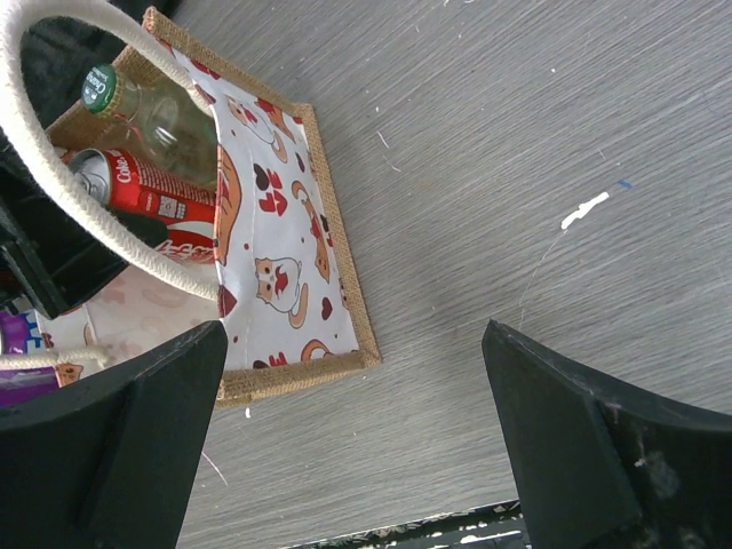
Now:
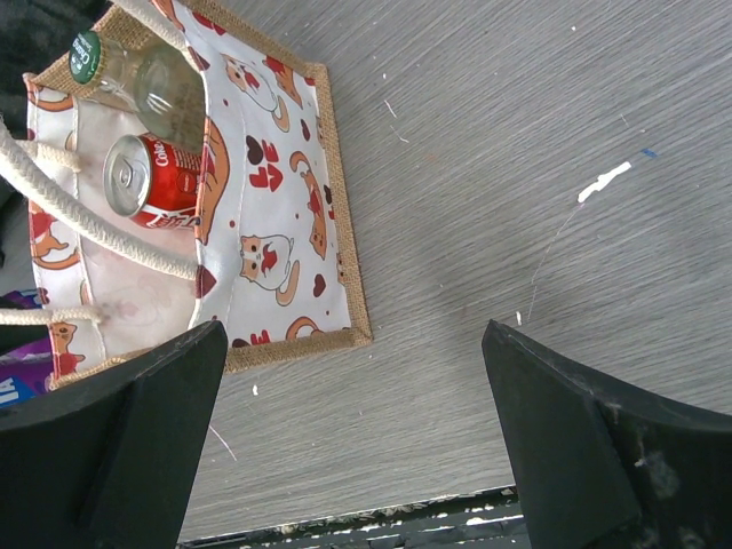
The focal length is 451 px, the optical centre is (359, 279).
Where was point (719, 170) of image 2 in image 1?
[688, 201]
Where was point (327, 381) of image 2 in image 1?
[321, 402]
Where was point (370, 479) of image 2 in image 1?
[364, 500]
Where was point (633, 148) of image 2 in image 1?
[610, 179]
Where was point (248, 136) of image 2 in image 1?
[255, 164]
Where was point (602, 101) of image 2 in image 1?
[581, 136]
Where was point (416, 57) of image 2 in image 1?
[408, 92]
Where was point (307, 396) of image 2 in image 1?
[300, 418]
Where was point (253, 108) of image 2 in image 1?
[255, 139]
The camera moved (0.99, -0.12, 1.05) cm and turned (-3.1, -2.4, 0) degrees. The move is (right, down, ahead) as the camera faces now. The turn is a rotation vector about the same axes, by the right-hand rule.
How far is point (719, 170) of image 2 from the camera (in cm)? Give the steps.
Match in image 1: (688, 201)
Lens distortion: small
Without the rotation = (688, 201) rotated by (3.1, 2.4, 0) degrees = (722, 173)
Parallax in x = 722 − 719 = 3 px, too small to triangulate
Estimated depth ≈ 22.2 cm
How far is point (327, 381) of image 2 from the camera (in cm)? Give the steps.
Match in image 1: (321, 402)
Lens distortion: small
Without the rotation = (321, 402) rotated by (3.1, 2.4, 0) degrees = (340, 376)
Parallax in x = 340 − 327 = 13 px
Pixels from centre = 340 − 359 = -19 px
Depth = (focal length × move right − pixels from centre × move ahead) ÷ parallax = (451 × 0.99 − (-19) × 1.05) ÷ 13 = (446.49 − (-19.95)) ÷ 13 = 466.44 ÷ 13 = 35.9 cm
